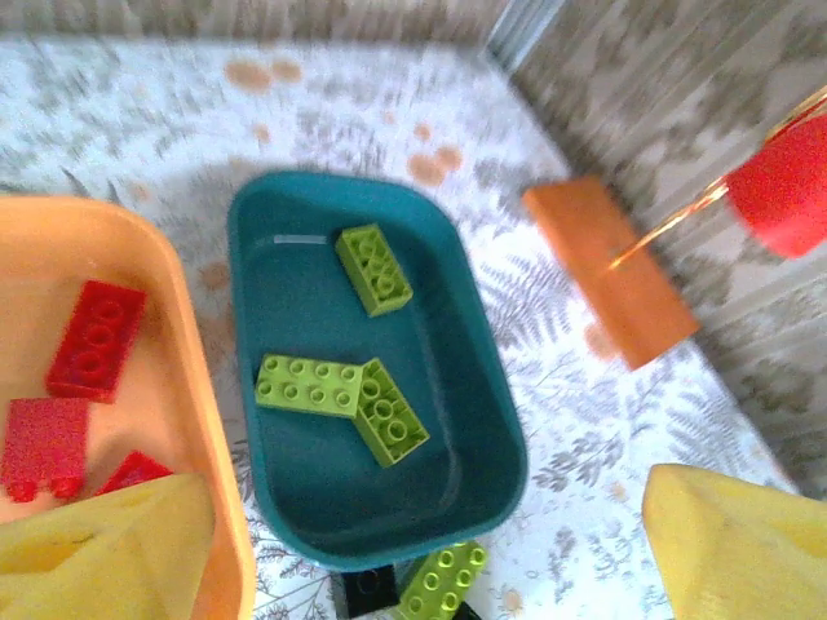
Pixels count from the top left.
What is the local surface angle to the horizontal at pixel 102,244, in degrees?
78 deg
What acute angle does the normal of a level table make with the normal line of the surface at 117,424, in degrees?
2 deg
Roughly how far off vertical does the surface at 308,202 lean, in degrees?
8 deg
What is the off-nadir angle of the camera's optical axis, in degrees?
39 deg
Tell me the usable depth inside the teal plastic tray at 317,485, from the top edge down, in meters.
0.064 metres
